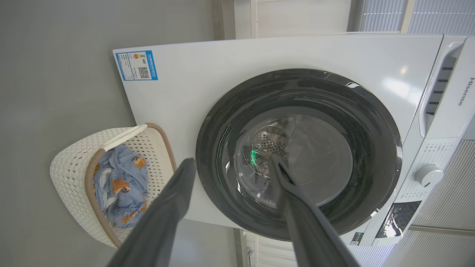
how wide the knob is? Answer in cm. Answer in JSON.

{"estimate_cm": 4.8}

